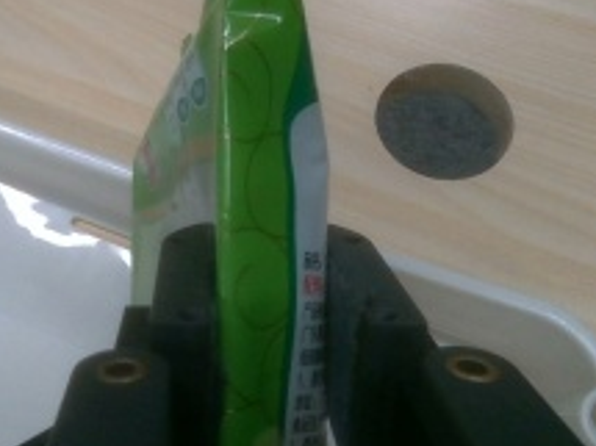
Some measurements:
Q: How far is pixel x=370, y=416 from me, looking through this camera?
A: approximately 80 mm
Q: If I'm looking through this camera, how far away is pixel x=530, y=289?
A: approximately 215 mm
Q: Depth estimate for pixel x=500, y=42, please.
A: approximately 250 mm
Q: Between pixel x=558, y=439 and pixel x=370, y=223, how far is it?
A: approximately 158 mm
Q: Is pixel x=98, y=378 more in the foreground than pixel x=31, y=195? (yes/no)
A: yes
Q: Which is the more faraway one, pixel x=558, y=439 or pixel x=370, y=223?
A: pixel x=370, y=223
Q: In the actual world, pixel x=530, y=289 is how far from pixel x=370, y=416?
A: approximately 151 mm
